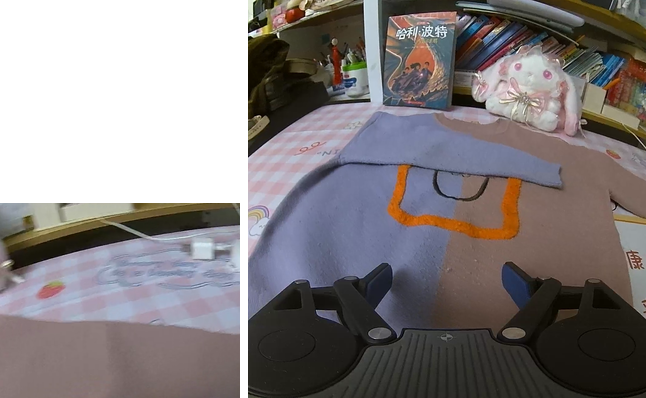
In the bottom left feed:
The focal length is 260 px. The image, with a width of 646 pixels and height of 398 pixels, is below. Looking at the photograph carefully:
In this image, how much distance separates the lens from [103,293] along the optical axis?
1.060ft

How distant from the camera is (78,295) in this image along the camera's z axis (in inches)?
13.00

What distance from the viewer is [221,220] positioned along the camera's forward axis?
20.13 inches

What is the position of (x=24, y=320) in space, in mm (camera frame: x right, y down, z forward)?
(-110, 19, 293)

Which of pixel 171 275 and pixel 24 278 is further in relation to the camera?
pixel 24 278

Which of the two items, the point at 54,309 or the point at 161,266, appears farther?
the point at 161,266

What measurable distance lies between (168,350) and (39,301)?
0.628ft

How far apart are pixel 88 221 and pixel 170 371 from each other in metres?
0.327

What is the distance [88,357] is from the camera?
237 millimetres

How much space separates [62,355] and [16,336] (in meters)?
0.068

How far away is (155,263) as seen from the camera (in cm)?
36.3

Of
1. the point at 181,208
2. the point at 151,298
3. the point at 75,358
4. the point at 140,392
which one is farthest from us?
the point at 181,208

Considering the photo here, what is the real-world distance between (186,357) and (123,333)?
0.211ft

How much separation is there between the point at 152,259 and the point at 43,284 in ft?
0.519

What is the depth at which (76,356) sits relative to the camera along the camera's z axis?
0.790 feet

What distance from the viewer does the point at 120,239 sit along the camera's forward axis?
1.575 ft

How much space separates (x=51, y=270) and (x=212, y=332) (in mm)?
270

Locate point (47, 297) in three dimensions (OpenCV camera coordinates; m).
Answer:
(-0.096, -0.007, 0.343)

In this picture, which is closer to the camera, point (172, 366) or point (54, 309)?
point (172, 366)

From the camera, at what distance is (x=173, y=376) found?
0.665ft

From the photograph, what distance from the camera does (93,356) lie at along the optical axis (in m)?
0.236

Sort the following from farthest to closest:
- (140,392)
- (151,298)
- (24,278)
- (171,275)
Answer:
1. (24,278)
2. (171,275)
3. (151,298)
4. (140,392)

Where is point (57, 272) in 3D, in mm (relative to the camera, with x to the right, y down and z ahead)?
(-95, -45, 397)
